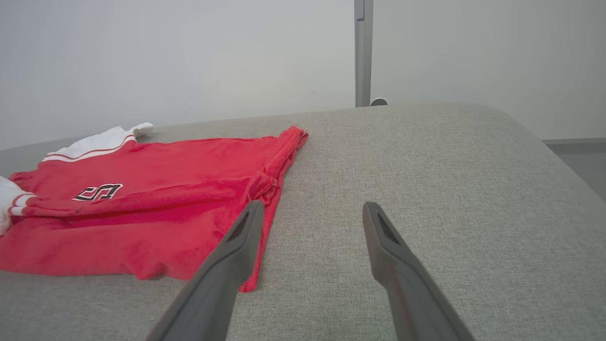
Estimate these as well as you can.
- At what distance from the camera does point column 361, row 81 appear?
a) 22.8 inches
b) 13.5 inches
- a
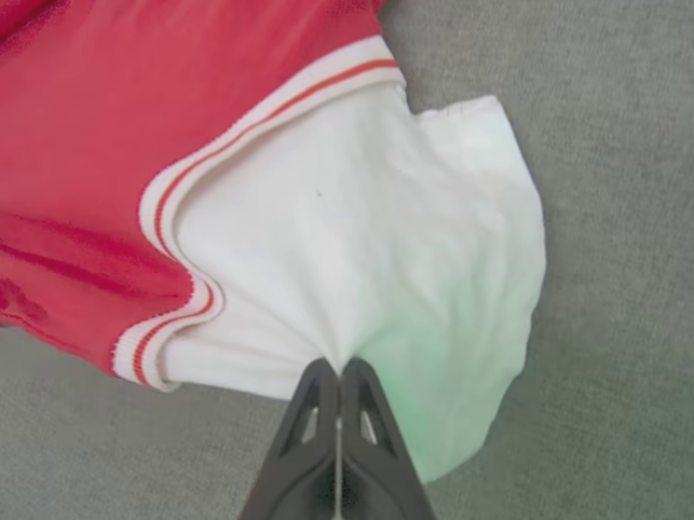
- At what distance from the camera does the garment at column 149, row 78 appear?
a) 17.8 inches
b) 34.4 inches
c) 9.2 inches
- c
